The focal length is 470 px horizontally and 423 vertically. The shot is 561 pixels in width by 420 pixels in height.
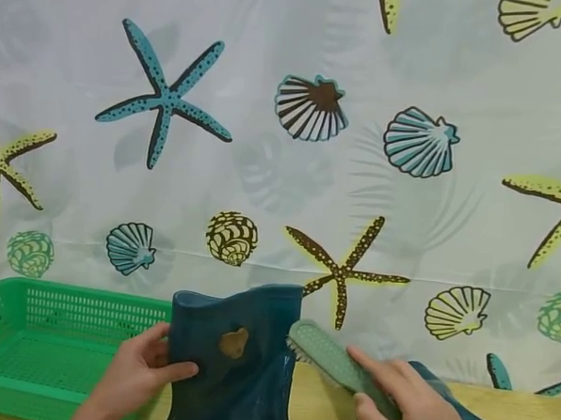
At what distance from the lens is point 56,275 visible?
0.769 meters

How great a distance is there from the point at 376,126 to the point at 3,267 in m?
0.621

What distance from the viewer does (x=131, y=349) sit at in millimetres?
462

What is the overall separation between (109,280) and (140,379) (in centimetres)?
37.4

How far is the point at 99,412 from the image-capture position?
414 millimetres

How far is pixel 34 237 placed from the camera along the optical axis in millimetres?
732

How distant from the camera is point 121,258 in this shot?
0.765 m

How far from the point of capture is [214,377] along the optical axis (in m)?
0.506

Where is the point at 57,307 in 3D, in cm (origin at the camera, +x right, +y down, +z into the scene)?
(-38.6, 18.7, 75.8)

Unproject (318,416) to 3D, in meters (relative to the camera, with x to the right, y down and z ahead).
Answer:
(0.057, 0.338, 0.686)

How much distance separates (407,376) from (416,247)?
1.094 feet

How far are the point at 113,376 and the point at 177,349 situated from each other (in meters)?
0.073

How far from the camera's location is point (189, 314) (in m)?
0.462

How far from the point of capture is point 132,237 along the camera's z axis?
75.0 cm

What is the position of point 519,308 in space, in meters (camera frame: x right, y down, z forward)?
(0.348, 0.166, 0.755)

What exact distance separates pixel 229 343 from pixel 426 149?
0.388 metres

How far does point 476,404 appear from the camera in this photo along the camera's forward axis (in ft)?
2.578

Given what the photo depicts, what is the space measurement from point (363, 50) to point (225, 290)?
1.402 ft
